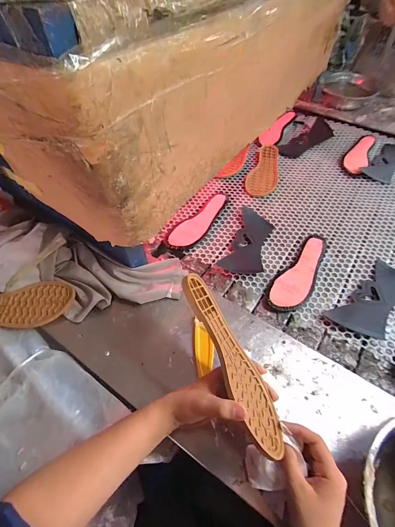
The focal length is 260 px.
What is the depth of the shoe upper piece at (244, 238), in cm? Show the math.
Opposite edges: (259, 215), (231, 273)
Actual size ≈ 15.3 cm
Size in the image = √((259 − 231)² + (273 − 215)²) = 64 px
Distance = focal length × actual size ÷ size in the image = 260 × 15.3 ÷ 64 = 62.2 cm
